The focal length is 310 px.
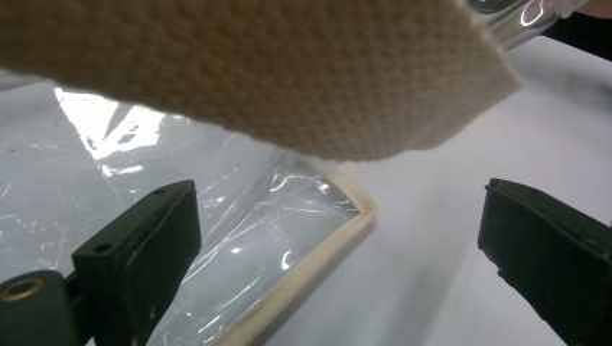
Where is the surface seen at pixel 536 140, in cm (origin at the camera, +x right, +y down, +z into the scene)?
(20.5, -2.9, 27.7)

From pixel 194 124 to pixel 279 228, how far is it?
0.101 metres

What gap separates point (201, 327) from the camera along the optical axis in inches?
5.02

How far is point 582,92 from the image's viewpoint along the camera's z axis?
1.198 feet

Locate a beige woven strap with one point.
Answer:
(253,71)

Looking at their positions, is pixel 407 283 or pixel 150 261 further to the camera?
pixel 407 283

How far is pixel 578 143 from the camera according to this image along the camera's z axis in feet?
0.935

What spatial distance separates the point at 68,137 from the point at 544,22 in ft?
0.808

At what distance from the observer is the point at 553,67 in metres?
0.404

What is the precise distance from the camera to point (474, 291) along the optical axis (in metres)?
0.163

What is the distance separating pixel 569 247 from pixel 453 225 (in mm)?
135

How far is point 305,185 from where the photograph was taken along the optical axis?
18.5cm

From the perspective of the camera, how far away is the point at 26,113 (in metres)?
0.198

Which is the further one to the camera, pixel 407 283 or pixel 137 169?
pixel 137 169

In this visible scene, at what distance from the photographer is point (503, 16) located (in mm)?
124

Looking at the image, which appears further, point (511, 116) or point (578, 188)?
point (511, 116)

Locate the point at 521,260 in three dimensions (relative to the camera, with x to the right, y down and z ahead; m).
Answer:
(0.053, 0.021, 0.076)

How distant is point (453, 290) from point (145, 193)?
172 mm
